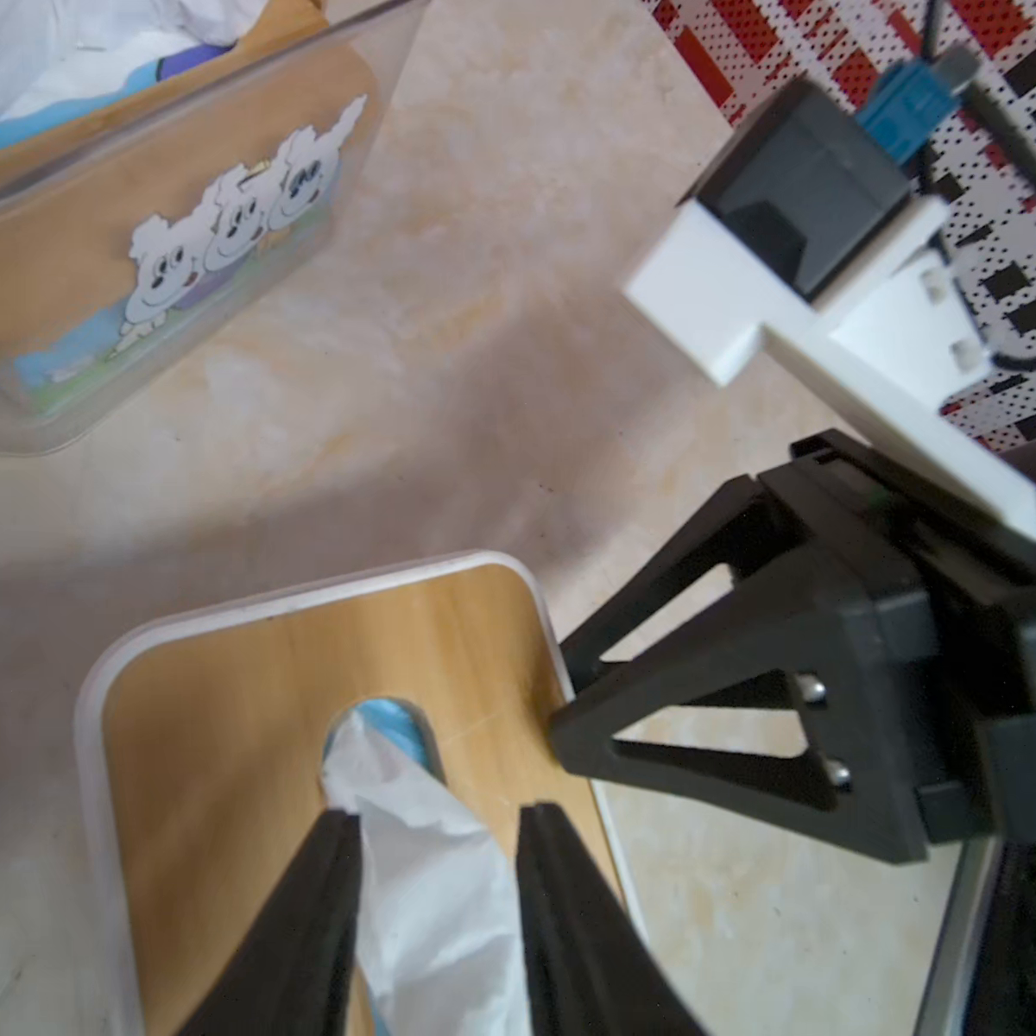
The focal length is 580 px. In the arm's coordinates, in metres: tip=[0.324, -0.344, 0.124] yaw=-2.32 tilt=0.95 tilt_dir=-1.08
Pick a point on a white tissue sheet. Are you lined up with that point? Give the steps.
White tissue sheet: at (439, 922)
Where the gripper would land if lowered vertically: (293, 810)
Offset right in the picture ~ 0.017 m
Offset up in the picture ~ -0.018 m
Picture right, in the arm's axes = (cos(yaw), sin(yaw)) = (cos(-2.32), sin(-2.32)) = (-0.681, -0.732)
Picture up, in the arm's axes = (-sin(yaw), cos(yaw)) = (0.732, -0.681)
Move = offset right * picture right + offset up * picture up = 0.017 * (-0.681, -0.732) + (-0.018) * (0.732, -0.681) = (-0.025, 0.000) m
Target = tip + move = (0.324, -0.344) + (-0.025, 0.000) = (0.299, -0.344) m
Length of the move = sqrt((-0.025)**2 + 0.000**2) = 0.025 m
Lined up (within 0.02 m)? 0.025 >= 0.02, so no
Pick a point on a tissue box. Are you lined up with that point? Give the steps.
Tissue box: at (19, 271)
Where the gripper would land if lowered vertically: (293, 810)
Offset right in the picture ~ -0.091 m
Offset up in the picture ~ 0.111 m
Picture right, in the arm's axes = (cos(yaw), sin(yaw)) = (cos(-2.32), sin(-2.32)) = (-0.681, -0.732)
Picture up, in the arm's axes = (-sin(yaw), cos(yaw)) = (0.732, -0.681)
Move = offset right * picture right + offset up * picture up = -0.091 * (-0.681, -0.732) + 0.111 * (0.732, -0.681) = (0.143, -0.009) m
Target = tip + move = (0.324, -0.344) + (0.143, -0.009) = (0.467, -0.353) m
Length of the move = sqrt(0.143**2 + (-0.009)**2) = 0.143 m
Lined up (within 0.02 m)? 0.143 >= 0.02, so no
